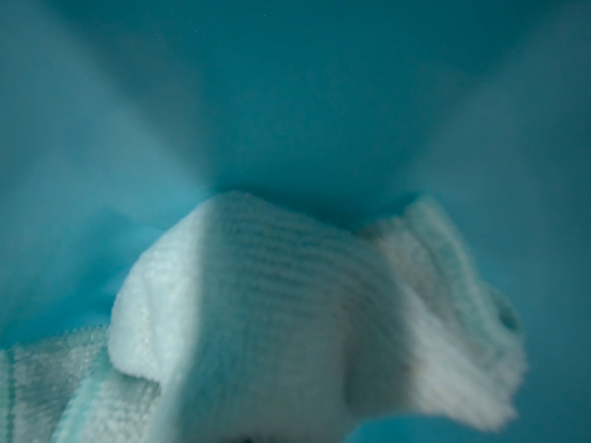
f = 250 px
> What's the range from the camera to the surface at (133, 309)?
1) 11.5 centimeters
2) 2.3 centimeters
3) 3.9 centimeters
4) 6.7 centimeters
4
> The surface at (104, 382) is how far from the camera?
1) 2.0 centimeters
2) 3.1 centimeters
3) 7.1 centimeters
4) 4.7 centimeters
3
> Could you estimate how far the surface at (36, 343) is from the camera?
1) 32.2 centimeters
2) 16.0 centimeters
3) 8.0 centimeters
3
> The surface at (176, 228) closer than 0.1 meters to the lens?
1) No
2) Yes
2
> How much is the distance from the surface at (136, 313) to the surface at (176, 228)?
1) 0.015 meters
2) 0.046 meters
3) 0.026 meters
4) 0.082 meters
3
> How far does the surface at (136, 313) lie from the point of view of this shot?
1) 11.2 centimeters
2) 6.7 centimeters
2
